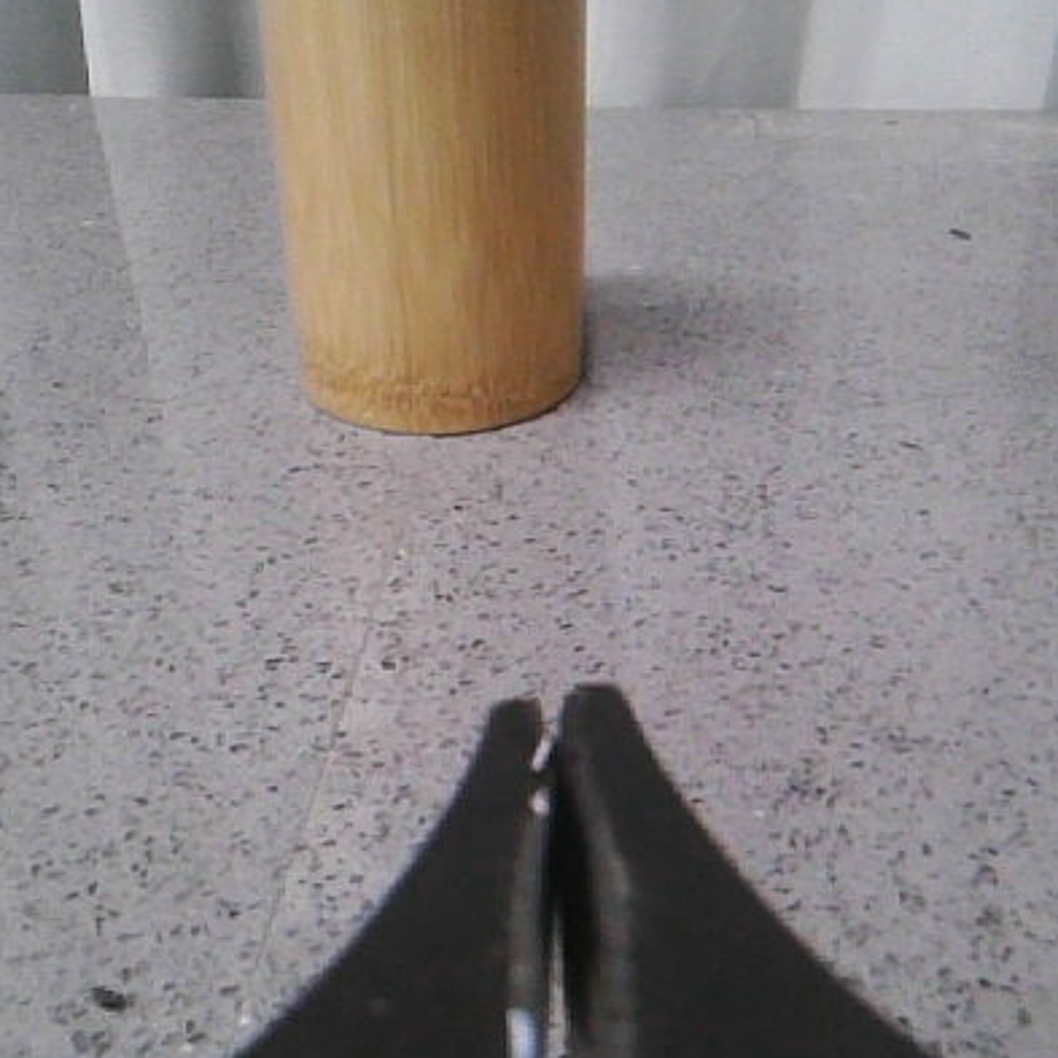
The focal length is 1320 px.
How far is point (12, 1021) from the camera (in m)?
0.184
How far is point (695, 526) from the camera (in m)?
0.301
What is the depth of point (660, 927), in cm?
7.6
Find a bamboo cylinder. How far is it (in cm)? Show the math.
Location: (418, 146)
Endpoints: (275, 150), (585, 150)
Apparent size = 585 - 275 = 310 px
Real size ~ 7.7 cm
Distance from the camera = focal length * real size / apparent size = 1320 * 7.7 / 310 = 32.8 cm
